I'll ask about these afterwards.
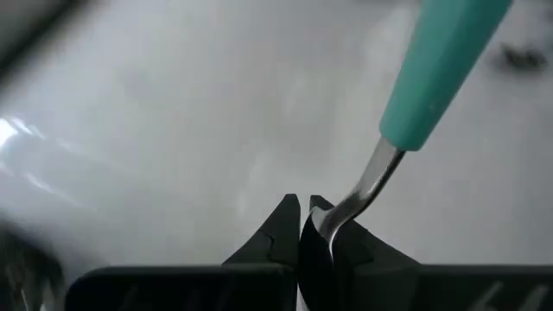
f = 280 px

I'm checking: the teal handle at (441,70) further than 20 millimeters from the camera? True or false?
True.

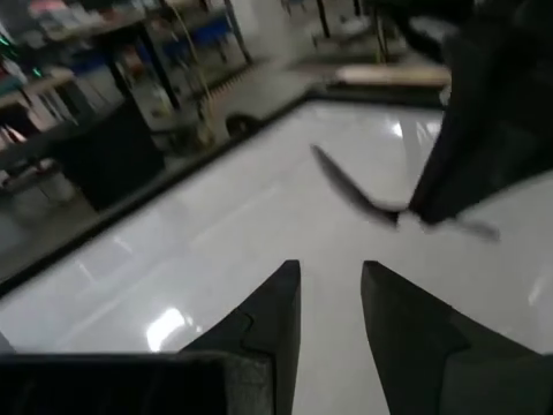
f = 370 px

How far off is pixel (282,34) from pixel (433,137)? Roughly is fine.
5834 millimeters.

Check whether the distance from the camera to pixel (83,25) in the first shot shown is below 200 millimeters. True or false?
False.

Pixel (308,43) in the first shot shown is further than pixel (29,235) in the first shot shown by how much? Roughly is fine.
122 millimeters.

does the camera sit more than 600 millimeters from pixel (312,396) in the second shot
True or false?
False.

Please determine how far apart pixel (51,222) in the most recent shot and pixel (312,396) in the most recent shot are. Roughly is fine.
3026 millimeters.

